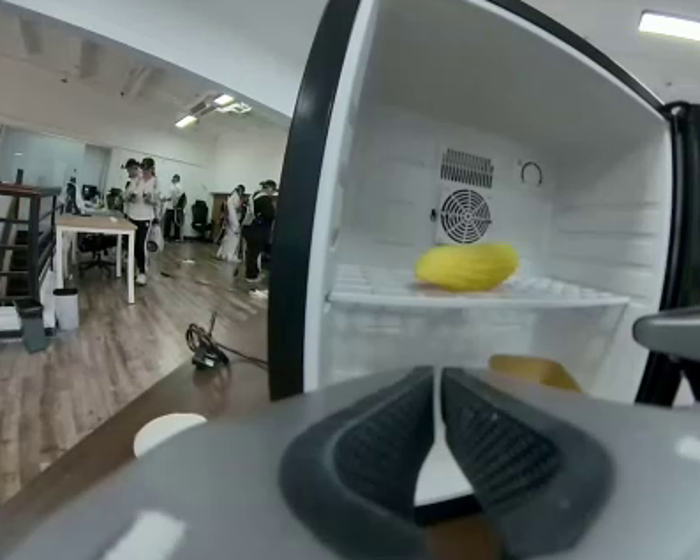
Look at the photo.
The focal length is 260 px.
Operator: Say whether the yellow corn cob at 469,266 is located less than 18 cm from the camera that shot this. Reply YES or NO.
Robot: NO
Operator: Depth estimate for pixel 397,201, please.
Robot: Somewhere near 35.3 cm.
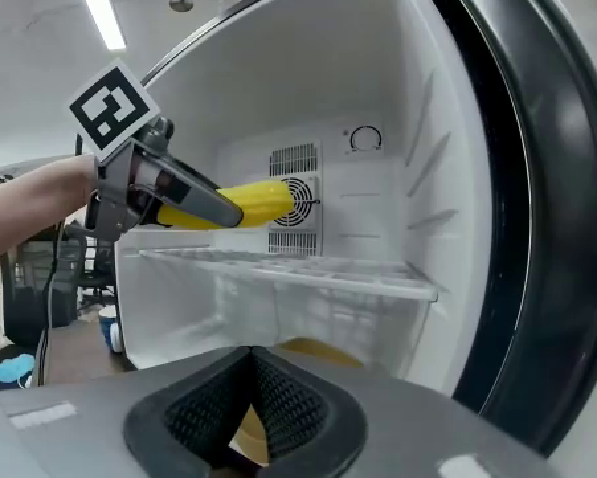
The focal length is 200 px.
Operator: Say whether the corn at 246,204 is located less than 10 cm from the camera that shot this. Reply YES or NO.
Robot: NO
Operator: Depth estimate for pixel 336,240, please.
Robot: Somewhere near 31.3 cm.
